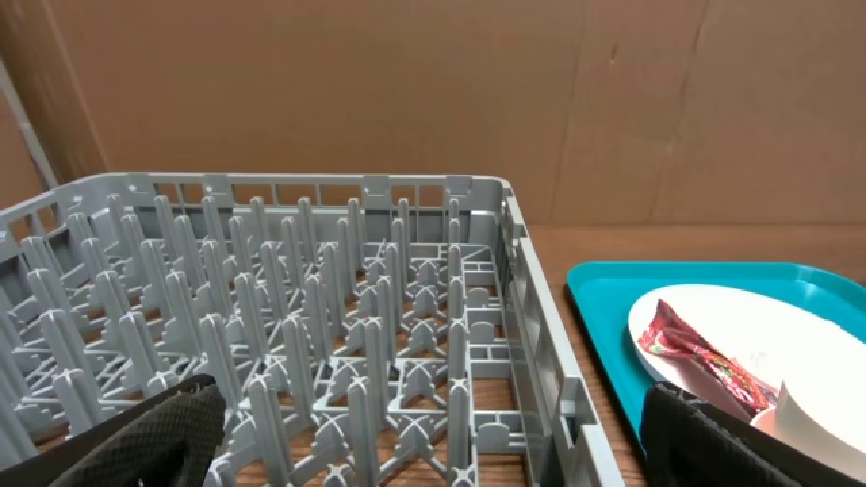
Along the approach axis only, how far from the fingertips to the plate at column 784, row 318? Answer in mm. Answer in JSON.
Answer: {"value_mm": 256}
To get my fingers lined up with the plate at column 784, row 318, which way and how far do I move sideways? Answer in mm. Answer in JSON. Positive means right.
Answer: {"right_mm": 318}
